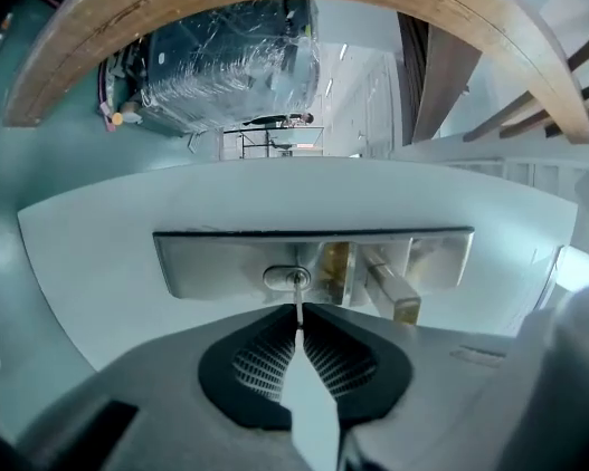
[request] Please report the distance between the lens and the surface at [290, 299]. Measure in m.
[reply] 0.141
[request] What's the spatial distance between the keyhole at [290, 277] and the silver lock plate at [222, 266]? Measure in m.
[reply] 0.054
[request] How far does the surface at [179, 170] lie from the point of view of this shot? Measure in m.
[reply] 0.101
